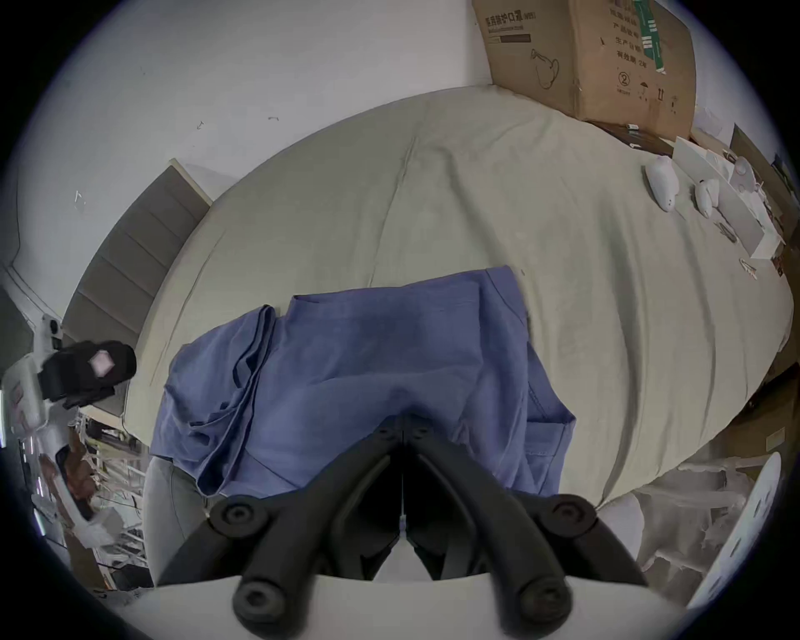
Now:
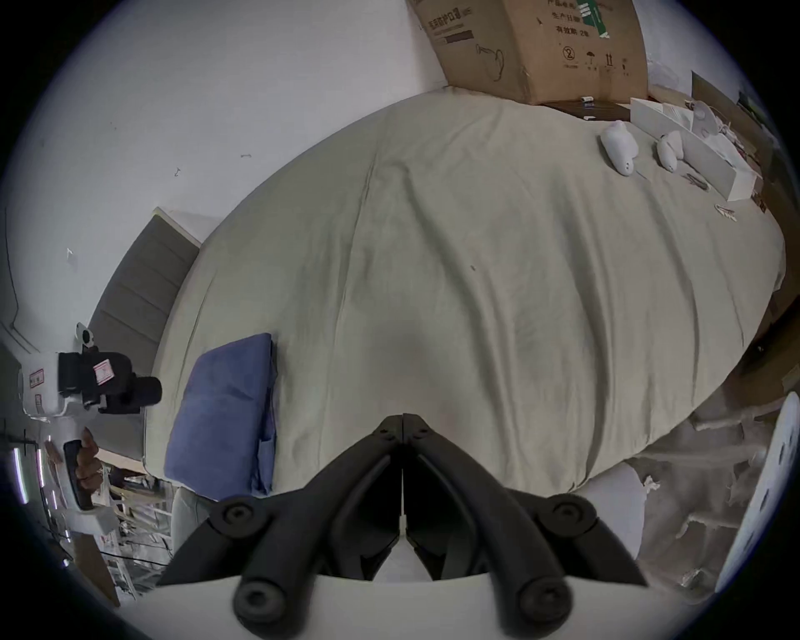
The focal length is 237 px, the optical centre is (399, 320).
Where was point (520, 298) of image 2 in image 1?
[565, 313]
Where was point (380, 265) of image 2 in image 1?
[417, 250]
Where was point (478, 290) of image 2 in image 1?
[523, 296]
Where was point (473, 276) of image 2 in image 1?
[520, 280]
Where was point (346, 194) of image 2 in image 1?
[380, 170]
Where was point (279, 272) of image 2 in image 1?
[297, 240]
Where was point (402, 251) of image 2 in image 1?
[442, 240]
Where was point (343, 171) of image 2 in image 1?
[378, 148]
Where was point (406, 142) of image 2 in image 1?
[449, 130]
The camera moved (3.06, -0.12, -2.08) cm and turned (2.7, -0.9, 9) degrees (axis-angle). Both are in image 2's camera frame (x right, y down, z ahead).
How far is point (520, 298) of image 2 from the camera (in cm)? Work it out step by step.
Match in image 1: (565, 313)
Lens distortion: too large to triangulate
Depth by eye ≈ 16.9 cm
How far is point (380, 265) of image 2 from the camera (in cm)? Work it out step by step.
Match in image 1: (417, 250)
Lens distortion: small
With the camera's turn undone = (417, 250) rotated by (-2.7, 0.9, -9) degrees = (410, 260)
Shift in x = 410 - 380 = 30 px
Pixels from centre = 410 - 399 = 11 px
Depth = (focal length × move right - pixels from centre × move ahead) / shift = (237 × 3.06 - 11 × (-2.08)) / 30 = (725.22 - (-22.88)) / 30 = 748.1 / 30 = 24.9 cm
